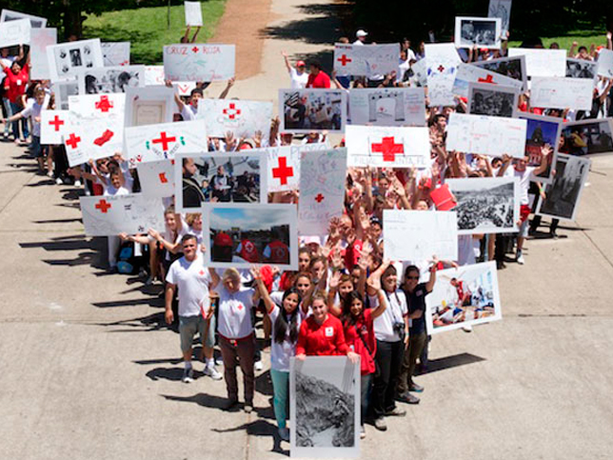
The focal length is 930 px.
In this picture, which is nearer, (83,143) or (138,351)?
(138,351)

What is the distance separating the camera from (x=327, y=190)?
10050 mm

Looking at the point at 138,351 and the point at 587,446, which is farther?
the point at 138,351

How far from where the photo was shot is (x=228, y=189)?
32.8 ft

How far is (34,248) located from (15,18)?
25.3 feet

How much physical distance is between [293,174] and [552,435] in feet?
13.4

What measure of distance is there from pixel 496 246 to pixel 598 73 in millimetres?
5975

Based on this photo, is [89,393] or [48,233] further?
[48,233]

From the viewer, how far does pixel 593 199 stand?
1528 cm

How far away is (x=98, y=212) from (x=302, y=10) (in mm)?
24299

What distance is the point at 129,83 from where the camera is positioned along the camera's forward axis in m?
14.2

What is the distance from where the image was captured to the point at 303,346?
7910 millimetres

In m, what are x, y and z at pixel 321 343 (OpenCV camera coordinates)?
(0.12, 0.95, 7.87)

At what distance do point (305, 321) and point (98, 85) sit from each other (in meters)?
7.52

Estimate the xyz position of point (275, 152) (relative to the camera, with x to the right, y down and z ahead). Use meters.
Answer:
(-0.35, -0.87, 10.57)

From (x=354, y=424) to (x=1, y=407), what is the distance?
11.3 feet

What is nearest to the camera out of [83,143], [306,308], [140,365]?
[306,308]

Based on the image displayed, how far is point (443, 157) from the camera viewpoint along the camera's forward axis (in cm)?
1259

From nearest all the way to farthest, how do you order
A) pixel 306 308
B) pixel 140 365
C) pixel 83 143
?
pixel 306 308
pixel 140 365
pixel 83 143

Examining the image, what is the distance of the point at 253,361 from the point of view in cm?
888

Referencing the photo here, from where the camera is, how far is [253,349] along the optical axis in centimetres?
876

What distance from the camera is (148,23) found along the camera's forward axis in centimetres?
3005

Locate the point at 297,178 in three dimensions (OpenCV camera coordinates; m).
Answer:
(-0.10, -0.59, 10.75)
